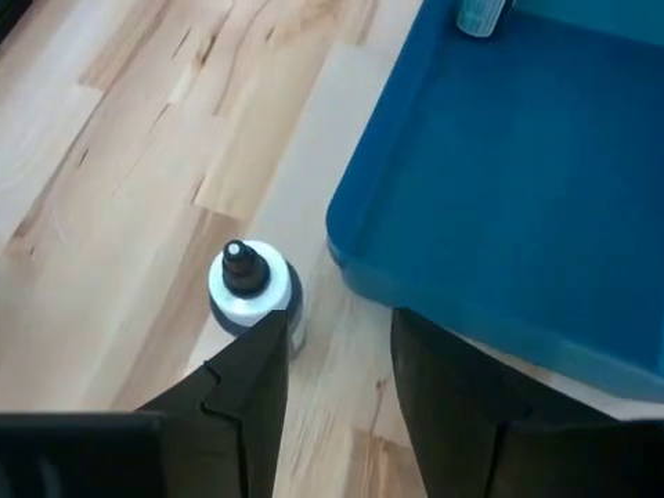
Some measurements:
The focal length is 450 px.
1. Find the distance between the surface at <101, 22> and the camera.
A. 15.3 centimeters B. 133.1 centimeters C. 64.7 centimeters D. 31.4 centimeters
D
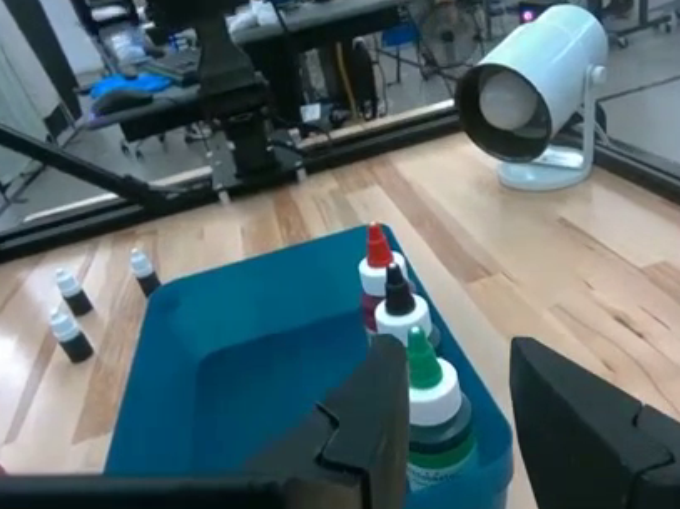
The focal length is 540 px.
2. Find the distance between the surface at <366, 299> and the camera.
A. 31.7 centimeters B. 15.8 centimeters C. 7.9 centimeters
A
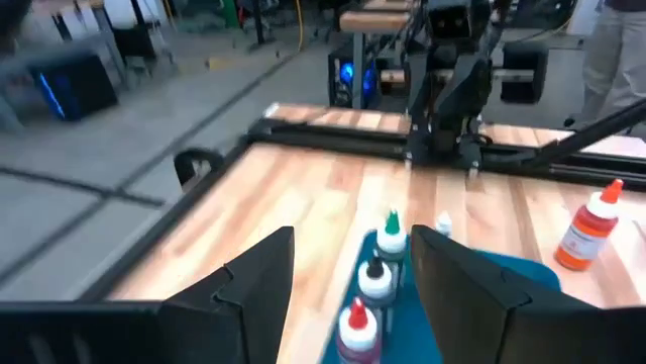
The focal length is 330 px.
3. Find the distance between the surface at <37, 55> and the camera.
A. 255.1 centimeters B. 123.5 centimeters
A
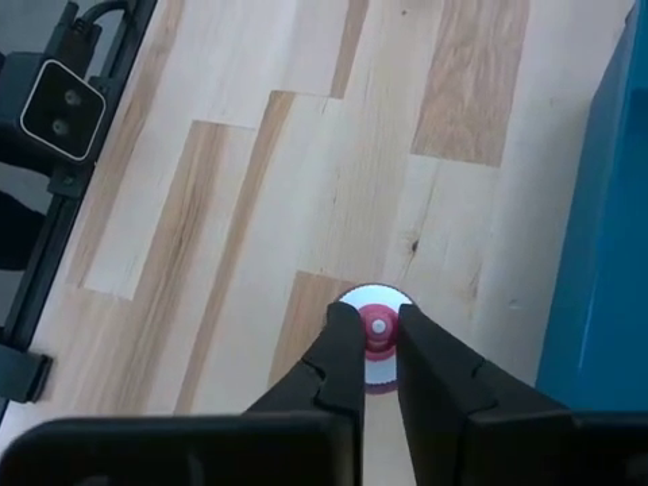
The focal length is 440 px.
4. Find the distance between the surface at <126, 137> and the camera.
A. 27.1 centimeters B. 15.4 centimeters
A
